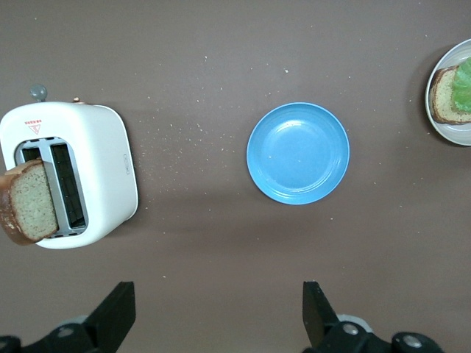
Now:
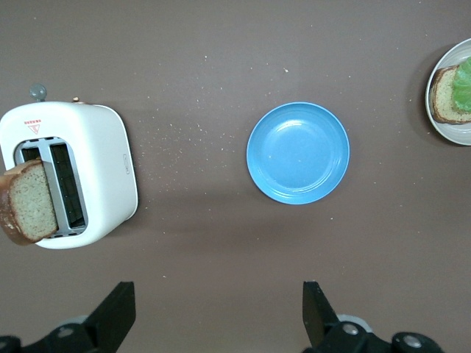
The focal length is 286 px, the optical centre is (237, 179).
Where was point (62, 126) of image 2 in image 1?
[62, 126]
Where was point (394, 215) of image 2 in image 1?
[394, 216]
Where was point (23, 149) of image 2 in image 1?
[23, 149]
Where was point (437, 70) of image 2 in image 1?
[437, 70]
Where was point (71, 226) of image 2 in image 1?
[72, 226]
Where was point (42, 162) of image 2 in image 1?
[42, 162]
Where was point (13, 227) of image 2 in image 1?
[14, 227]
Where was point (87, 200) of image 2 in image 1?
[87, 200]
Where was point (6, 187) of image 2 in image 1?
[7, 187]
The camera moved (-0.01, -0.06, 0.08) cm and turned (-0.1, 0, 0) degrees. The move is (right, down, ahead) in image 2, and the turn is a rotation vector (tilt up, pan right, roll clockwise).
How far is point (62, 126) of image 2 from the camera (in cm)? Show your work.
In image 1: (62, 126)
Lens distortion: small
With the camera's turn undone = (62, 126) rotated by (0.1, 0, 0) degrees = (62, 125)
Shift in y = 125 − 126 = -1 px, too small to triangulate
Estimated depth ≈ 40.0 cm
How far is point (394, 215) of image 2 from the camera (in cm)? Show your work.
In image 1: (394, 216)
Lens distortion: small
With the camera's turn undone = (394, 216) rotated by (0.1, 0, 0) degrees = (394, 215)
Shift in x = 394 − 394 = 0 px, too small to triangulate
Estimated depth ≈ 59.6 cm
